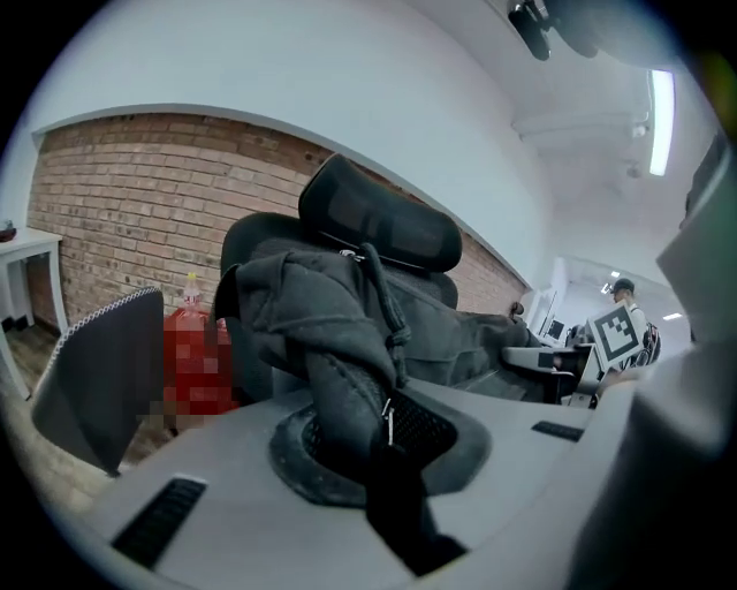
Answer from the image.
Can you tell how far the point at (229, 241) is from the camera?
19.1 cm.
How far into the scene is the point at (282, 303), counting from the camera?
9.0 cm.
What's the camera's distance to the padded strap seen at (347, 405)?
7.1 cm.
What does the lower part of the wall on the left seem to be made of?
It appears to be made of brick.
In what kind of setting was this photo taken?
An indoor room resembling an office or workspace.
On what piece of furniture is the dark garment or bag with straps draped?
It is draped over a black chair with a headrest.
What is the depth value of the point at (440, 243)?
35.5 cm.
